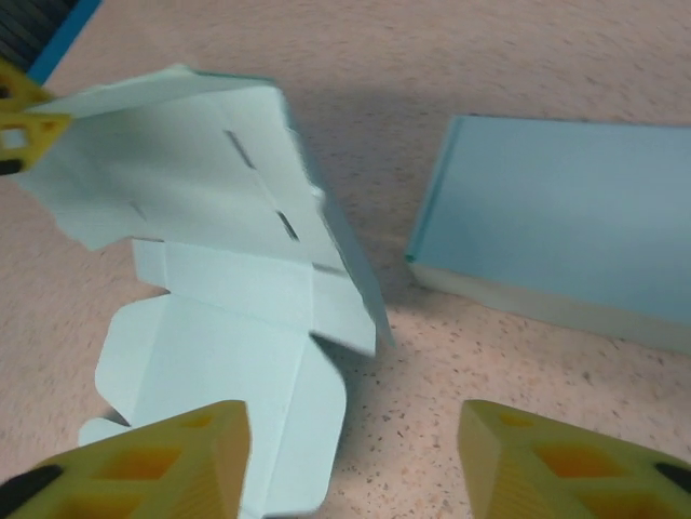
Checking: how far is pixel x=626, y=194 from pixel x=621, y=93?
A) 10.9 cm
B) 7.3 cm
A) 10.9 cm
Let me check the distance from pixel x=158, y=173 to pixel x=627, y=431.
A) 27.4 cm
B) 48.5 cm
A) 27.4 cm
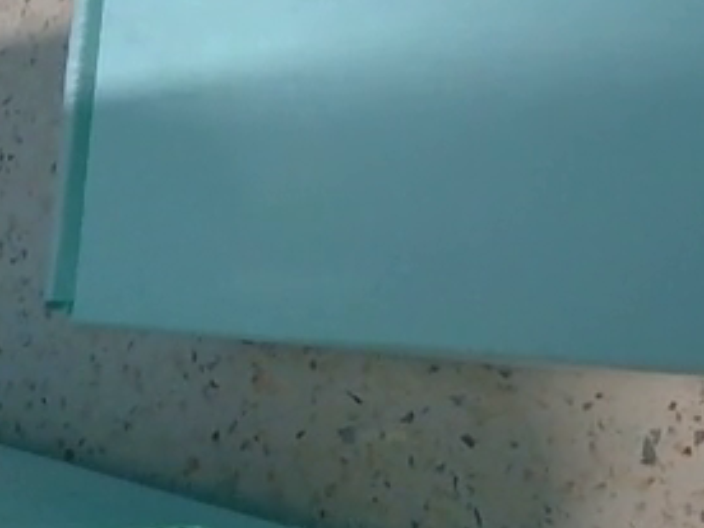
Checking: how far is pixel x=386, y=266 from pixel x=582, y=179?
A) 1.8 cm
B) 6.0 cm
C) 3.3 cm
D) 1.0 cm
C) 3.3 cm
Let me check the distance from pixel x=396, y=292 to pixel x=371, y=210.
A) 2.8 cm
B) 1.3 cm
B) 1.3 cm
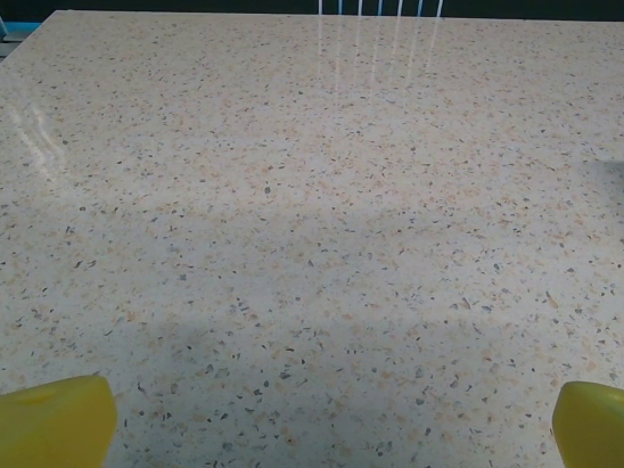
Checking: how far is pixel x=239, y=82 from pixel x=1, y=429?
A) 62.8 cm
B) 29.6 cm
C) 132.9 cm
D) 14.0 cm
B) 29.6 cm
Let me check the distance from pixel x=548, y=240 to pixel x=8, y=13.
A) 11.0 cm
B) 108.5 cm
C) 50.5 cm
D) 23.5 cm
C) 50.5 cm
